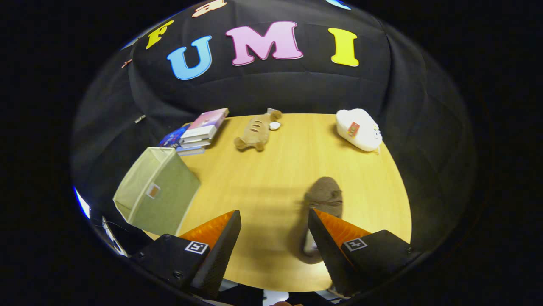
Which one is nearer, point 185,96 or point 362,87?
point 362,87

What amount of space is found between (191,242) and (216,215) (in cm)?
31.5

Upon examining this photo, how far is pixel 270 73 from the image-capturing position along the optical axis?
0.58 meters

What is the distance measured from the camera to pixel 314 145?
19.18 inches

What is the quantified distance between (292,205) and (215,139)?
0.50m

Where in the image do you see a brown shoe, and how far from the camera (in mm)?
(324, 196), 269 mm

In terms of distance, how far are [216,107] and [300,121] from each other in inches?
20.88

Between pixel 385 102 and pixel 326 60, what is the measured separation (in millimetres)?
469

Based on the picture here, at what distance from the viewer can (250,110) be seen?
0.77 m

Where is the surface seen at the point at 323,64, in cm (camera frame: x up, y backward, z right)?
(52.7, -49.9, 23.8)

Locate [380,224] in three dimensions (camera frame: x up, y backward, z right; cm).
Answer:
(-18.6, -22.8, 26.0)

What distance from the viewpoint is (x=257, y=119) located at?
0.56 m

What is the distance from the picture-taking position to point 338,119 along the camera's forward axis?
0.44 m

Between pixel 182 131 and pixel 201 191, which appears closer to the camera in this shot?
pixel 201 191

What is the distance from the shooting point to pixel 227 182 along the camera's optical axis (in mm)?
421

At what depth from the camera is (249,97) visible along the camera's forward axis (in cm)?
69.8

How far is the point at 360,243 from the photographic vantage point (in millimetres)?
60

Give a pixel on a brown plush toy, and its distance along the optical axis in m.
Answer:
[256,132], 0.494 m

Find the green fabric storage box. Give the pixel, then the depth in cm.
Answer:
(159, 193), 25.3 cm

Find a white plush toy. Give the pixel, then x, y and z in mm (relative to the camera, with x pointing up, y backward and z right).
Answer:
(359, 128), at (103, -360, 260)

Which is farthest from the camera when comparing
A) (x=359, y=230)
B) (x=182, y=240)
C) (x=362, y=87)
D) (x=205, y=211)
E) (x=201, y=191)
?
(x=362, y=87)
